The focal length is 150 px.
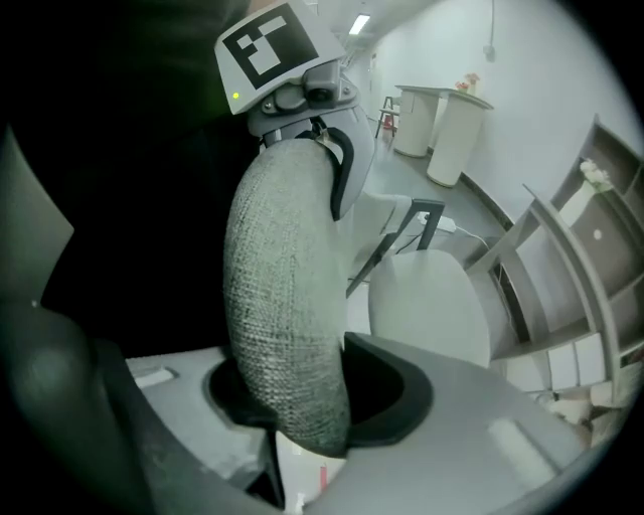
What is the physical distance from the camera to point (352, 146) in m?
0.113

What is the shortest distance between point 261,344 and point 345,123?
6.49 inches

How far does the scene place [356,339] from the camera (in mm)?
92

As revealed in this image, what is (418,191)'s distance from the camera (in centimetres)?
107.7

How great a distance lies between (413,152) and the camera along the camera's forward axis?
1462mm

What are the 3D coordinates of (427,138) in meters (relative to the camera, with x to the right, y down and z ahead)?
(1.227, -1.379, 1.296)

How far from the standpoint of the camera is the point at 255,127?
10.8cm

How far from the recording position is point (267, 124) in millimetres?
106

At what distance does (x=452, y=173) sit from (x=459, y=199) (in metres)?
0.243

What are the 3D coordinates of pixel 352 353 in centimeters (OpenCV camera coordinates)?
(2.0, 6.4, 8.8)

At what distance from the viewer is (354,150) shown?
0.114 meters

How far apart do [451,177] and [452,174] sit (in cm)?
2.9

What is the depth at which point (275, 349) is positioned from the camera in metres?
0.065

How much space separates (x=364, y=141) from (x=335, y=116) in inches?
1.29

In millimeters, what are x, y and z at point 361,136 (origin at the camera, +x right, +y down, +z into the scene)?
(33, -101, 106)

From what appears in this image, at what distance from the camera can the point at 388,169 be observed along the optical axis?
4.340 ft

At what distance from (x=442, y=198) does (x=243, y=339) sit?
1.473 metres
